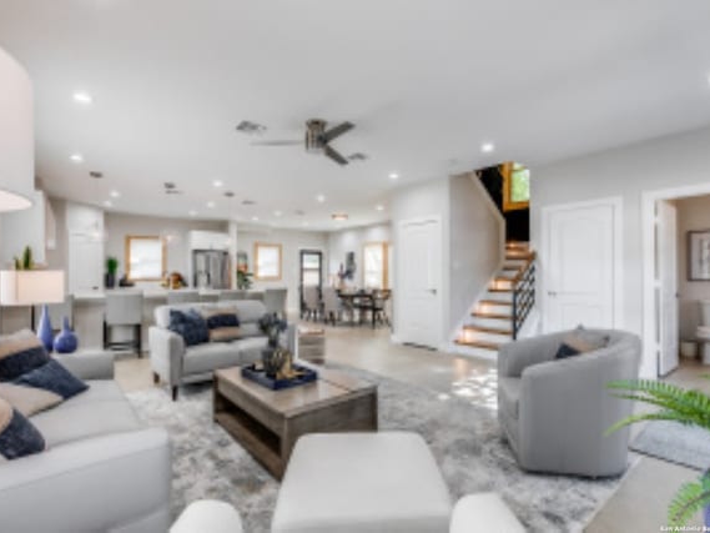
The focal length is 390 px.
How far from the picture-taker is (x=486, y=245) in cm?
676

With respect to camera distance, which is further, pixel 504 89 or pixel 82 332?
pixel 82 332

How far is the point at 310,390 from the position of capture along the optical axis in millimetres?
2682

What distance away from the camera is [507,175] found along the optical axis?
26.5ft

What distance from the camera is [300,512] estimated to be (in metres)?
1.38

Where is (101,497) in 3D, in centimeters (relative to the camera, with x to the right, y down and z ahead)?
(-89, 81, 140)

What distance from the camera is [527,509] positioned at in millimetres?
2032

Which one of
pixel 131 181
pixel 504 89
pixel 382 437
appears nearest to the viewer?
pixel 382 437

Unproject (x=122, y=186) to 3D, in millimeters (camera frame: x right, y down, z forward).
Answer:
(-3909, -1349, 6714)

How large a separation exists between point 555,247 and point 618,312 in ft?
3.65

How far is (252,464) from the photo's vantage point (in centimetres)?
255

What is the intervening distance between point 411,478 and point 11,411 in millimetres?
1540

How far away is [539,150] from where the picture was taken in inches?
186

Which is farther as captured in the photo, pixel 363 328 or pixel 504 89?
pixel 363 328

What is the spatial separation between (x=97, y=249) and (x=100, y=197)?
54.2 inches

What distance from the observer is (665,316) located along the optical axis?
4.59 metres

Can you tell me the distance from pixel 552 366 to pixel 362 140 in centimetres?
311

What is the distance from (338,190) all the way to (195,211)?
4.31m

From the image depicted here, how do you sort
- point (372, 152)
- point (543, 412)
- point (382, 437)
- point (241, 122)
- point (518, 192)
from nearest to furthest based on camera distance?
point (382, 437), point (543, 412), point (241, 122), point (372, 152), point (518, 192)

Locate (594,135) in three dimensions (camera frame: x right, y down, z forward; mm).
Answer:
(2640, -1443, 4196)

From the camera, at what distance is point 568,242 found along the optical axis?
510 cm

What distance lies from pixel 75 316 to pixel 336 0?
5444 mm

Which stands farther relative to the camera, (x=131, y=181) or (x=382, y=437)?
(x=131, y=181)
